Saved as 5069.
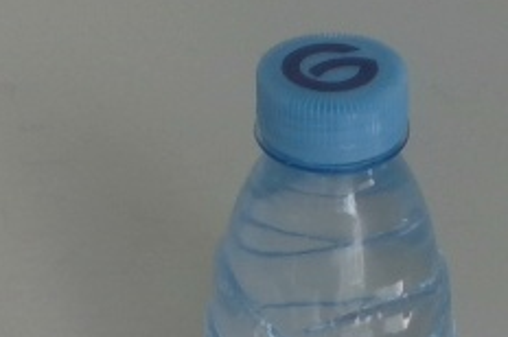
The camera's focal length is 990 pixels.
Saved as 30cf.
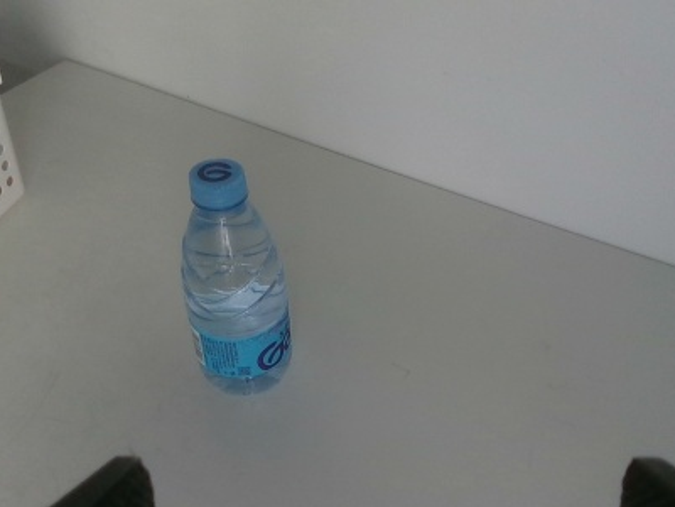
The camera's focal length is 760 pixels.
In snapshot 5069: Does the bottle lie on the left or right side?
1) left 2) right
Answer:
2
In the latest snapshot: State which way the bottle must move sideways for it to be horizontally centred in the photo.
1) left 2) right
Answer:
2
